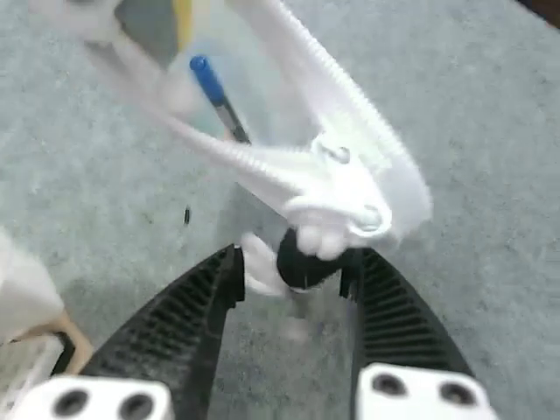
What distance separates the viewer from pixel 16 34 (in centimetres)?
37.0

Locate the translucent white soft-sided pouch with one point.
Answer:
[254,100]

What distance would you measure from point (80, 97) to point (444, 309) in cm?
33.4

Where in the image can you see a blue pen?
(210, 80)

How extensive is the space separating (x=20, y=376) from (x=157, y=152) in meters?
0.177

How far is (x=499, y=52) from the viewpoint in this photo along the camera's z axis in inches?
15.29

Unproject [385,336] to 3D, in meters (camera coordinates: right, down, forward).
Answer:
(0.026, 0.030, 0.092)

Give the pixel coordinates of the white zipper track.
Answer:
(329, 83)

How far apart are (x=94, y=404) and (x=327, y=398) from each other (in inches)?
8.18

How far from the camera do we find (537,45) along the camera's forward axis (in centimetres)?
39.7

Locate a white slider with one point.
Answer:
(337,197)

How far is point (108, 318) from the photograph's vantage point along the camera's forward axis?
0.264 m

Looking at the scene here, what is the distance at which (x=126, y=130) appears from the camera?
32.8 centimetres

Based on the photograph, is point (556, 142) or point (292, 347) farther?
point (556, 142)

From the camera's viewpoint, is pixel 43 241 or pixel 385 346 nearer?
pixel 385 346

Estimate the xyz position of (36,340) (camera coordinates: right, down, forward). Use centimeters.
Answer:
(-15.1, 8.5, 25.2)

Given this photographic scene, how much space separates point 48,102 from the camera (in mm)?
338

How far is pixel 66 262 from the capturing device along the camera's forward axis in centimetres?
27.8

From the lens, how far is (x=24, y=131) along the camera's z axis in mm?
324

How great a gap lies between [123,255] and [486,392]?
25.9cm

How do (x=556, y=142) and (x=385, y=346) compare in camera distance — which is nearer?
(x=385, y=346)
